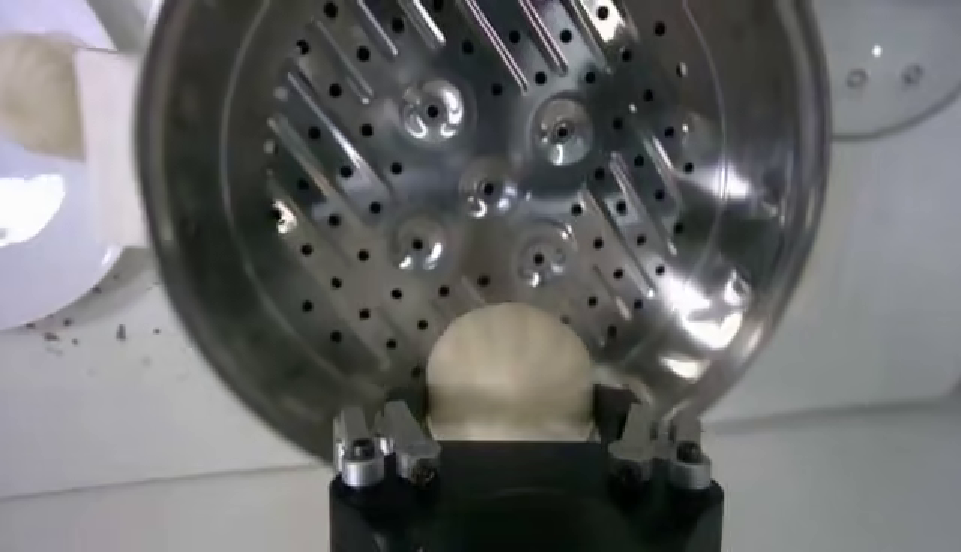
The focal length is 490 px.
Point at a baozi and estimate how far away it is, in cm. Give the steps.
Location: (508, 371)
Endpoints: (427, 372), (593, 372)
Size in pixels = 593 - 427 = 166 px
Physical size ~ 7.6 cm
Distance from the camera = focal length * physical size / size in pixels = 490 * 7.6 / 166 = 22.4 cm
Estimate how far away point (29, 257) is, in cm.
37.7
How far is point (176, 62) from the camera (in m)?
0.196
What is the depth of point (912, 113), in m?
0.425
